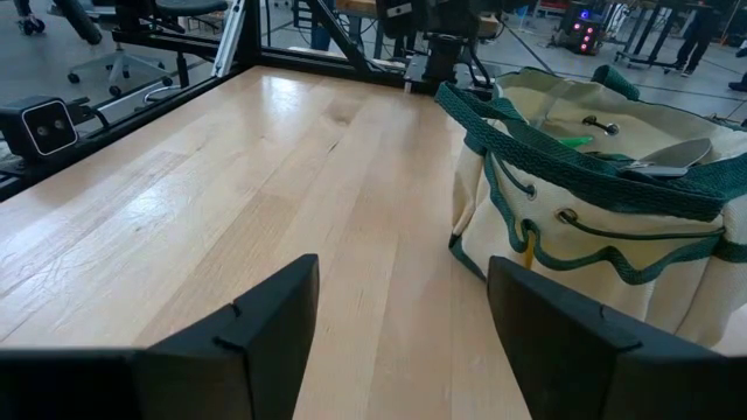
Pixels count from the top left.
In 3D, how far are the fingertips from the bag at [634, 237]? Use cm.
approx 12.6 centimeters
